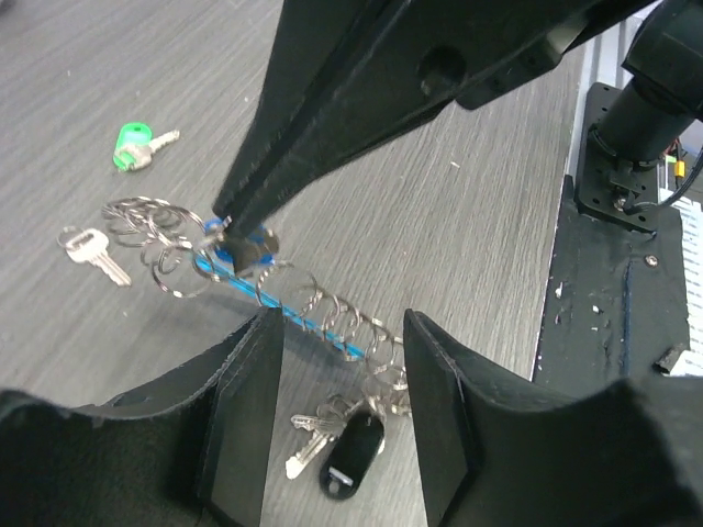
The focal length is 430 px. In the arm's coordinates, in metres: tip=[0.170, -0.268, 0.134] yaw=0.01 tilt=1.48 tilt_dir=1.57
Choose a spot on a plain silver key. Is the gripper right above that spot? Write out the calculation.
Plain silver key: at (86, 247)
Going straight down, the gripper lands at: (322, 414)
Gap right in the image ≈ -0.159 m
Gap up in the image ≈ 0.101 m
Image right, in the arm's axes = (cos(yaw), sin(yaw)) = (cos(0.01), sin(0.01)) = (1.000, 0.010)
Image up, in the arm's axes = (-sin(yaw), cos(yaw)) = (-0.010, 1.000)
Move = gap right × image right + gap up × image up = -0.159 × (1.000, 0.010) + 0.101 × (-0.010, 1.000) = (-0.160, 0.099) m
Target = tip + move = (0.170, -0.268) + (-0.160, 0.099) = (0.010, -0.169) m
Distance to move = √((-0.160)² + 0.099²) = 0.188 m
Lined up (within 0.02 m)? 0.188 ≥ 0.02, so no
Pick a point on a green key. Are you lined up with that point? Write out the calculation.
Green key: at (135, 132)
Going straight down, the gripper lands at: (322, 414)
Gap right in the image ≈ -0.154 m
Gap up in the image ≈ 0.210 m
Image right, in the arm's axes = (cos(yaw), sin(yaw)) = (cos(0.01), sin(0.01)) = (1.000, 0.010)
Image up, in the arm's axes = (-sin(yaw), cos(yaw)) = (-0.010, 1.000)
Move = gap right × image right + gap up × image up = -0.154 × (1.000, 0.010) + 0.210 × (-0.010, 1.000) = (-0.156, 0.208) m
Target = tip + move = (0.170, -0.268) + (-0.156, 0.208) = (0.014, -0.060) m
Distance to move = √((-0.156)² + 0.208²) = 0.260 m
Lined up (within 0.02 m)? 0.260 ≥ 0.02, so no
